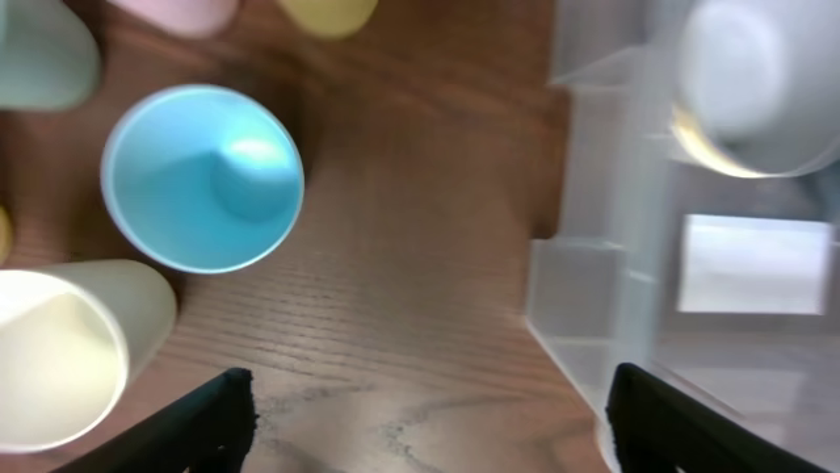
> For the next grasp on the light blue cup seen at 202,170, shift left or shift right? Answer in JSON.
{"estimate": "left"}
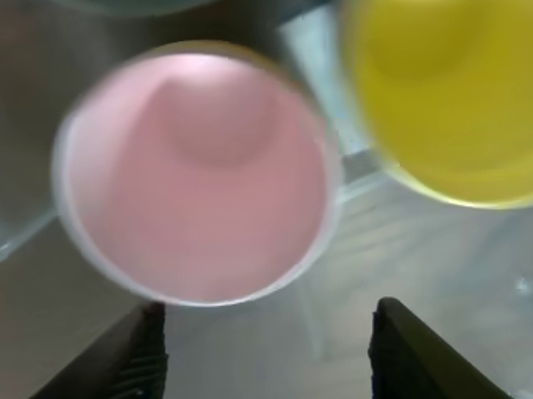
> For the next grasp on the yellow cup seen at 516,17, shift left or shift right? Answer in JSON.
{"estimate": "right"}
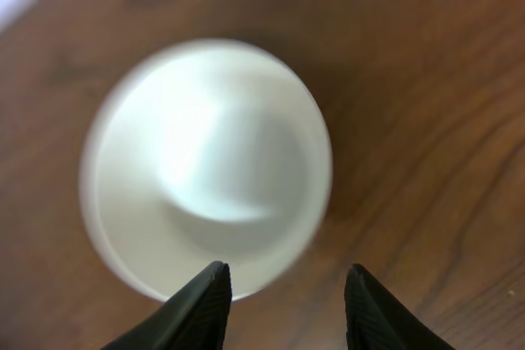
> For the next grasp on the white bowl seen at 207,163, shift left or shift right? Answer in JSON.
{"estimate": "left"}
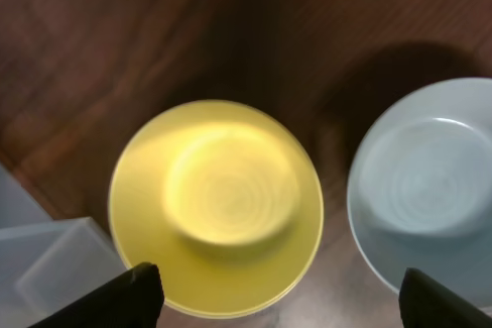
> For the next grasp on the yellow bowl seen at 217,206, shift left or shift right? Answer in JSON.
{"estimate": "left"}
